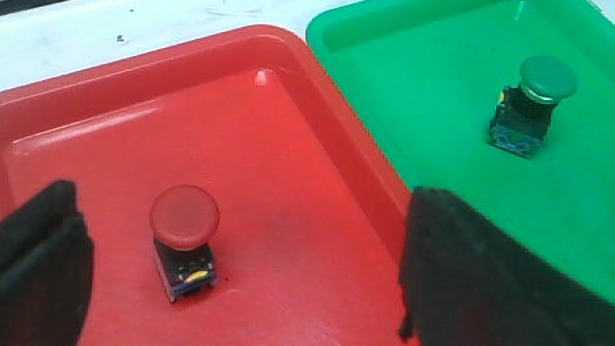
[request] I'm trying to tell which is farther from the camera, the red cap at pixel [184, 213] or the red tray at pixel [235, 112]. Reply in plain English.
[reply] Between the red cap at pixel [184, 213] and the red tray at pixel [235, 112], the greater distance from the camera belongs to the red tray.
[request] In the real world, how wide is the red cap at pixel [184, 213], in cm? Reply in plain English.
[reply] For the red cap at pixel [184, 213], the width is 4 cm.
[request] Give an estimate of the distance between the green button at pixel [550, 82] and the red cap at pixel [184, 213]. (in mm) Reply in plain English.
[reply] Going straight from the green button at pixel [550, 82] to the red cap at pixel [184, 213] covers 289 mm.
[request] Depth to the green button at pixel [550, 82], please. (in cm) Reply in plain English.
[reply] Seen from the camera, the green button at pixel [550, 82] lies at a depth of 48 cm.
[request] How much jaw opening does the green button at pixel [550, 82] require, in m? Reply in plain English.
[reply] The true width of the green button at pixel [550, 82] is 0.04 m.
